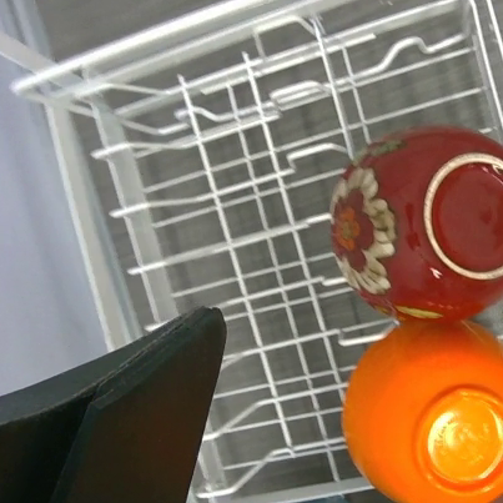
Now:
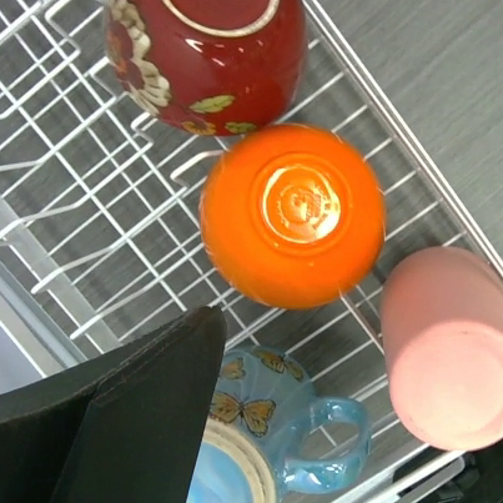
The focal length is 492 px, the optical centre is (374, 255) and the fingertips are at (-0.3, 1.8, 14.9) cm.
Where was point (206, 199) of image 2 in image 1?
[364, 382]
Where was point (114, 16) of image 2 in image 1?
[365, 207]
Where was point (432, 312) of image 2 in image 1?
out of view
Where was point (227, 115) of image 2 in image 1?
[424, 320]
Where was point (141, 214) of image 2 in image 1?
[283, 331]
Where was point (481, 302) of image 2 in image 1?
out of view
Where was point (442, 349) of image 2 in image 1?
out of view
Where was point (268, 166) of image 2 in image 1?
[450, 394]
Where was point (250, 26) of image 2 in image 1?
[492, 272]
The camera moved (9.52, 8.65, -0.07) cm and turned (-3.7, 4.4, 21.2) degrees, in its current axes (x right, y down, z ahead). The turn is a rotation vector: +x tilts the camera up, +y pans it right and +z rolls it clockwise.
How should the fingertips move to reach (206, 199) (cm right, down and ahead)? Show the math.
In image 1: (364, 382)
Lens distortion: small
With the camera's turn undone = (364, 382) rotated by (3.7, -4.4, -21.2) degrees = (368, 351)
Shift in x = 368 - 206 = 162 px
Pixels from centre = 368 - 374 = -6 px
Depth = (focal length × move right - pixels from centre × move ahead) / shift = (492 × 9.52 - (-6) × (-0.07)) / 162 = (4683.84 - 0.42) / 162 = 4683.42 / 162 = 28.9 cm
Right of the camera = (x - centre x) × depth / focal length = (206 - 374) × 28.9 / 492 = -9.9 cm
Down from the camera = (y - centre y) × depth / focal length = (199 - 255) × 28.9 / 492 = -3.3 cm
From the fingertips = (right, down, depth) - fingertips = (-9.9, -3.3, 28.9) - (-0.3, 1.8, 14.9) = (-9.6, -5.1, 14.0) cm
Would the fingertips close on that exact spot? no
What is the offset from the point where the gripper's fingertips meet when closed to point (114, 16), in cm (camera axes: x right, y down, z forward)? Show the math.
In image 1: (365, 207)
Lens distortion: small
With the camera's turn undone = (365, 207) rotated by (3.7, -4.4, -21.2) degrees = (305, 189)
Shift in x = 305 - 114 = 191 px
Pixels from centre = 305 - 374 = -69 px
Depth = (focal length × move right - pixels from centre × move ahead) / shift = (492 × 9.52 - (-69) × (-0.07)) / 191 = (4683.84 - 4.83) / 191 = 4679.01 / 191 = 24.5 cm
Right of the camera ≈ -13.2 cm
Down from the camera ≈ -12.1 cm
From the fingertips = (right, down, depth) - fingertips = (-13.2, -12.1, 24.5) - (-0.3, 1.8, 14.9) = (-12.9, -13.9, 9.6) cm
Would the fingertips close on that exact spot? no
